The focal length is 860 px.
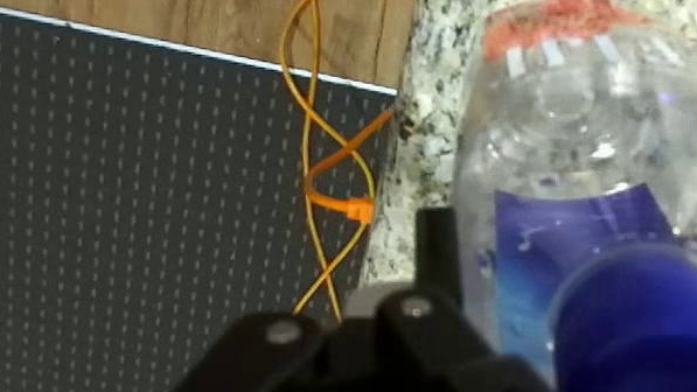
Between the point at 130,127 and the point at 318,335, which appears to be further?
the point at 130,127

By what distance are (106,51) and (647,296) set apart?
117.6cm

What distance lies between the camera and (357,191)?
1.248m

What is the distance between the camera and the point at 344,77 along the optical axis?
3.936 feet

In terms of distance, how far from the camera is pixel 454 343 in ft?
0.375

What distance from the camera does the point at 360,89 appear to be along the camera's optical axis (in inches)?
46.82

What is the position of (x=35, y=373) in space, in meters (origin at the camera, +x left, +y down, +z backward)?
(0.495, 0.284, -1.444)

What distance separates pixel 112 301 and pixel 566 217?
1.289 metres

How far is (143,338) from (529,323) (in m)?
1.304

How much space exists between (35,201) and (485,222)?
4.103 feet

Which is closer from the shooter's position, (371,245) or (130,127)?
(371,245)

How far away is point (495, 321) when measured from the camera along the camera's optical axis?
159mm

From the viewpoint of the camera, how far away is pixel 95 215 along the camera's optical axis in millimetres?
1314

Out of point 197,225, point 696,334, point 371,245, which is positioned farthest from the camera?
point 197,225

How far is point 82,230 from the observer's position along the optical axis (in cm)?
132.8

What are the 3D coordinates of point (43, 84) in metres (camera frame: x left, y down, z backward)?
(0.420, -0.156, -1.246)

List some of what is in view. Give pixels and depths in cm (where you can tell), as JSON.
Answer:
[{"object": "blue cap", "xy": [662, 345], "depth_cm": 11.5}, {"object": "orange cable", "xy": [355, 210]}]

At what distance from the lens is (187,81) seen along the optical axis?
1.218 metres
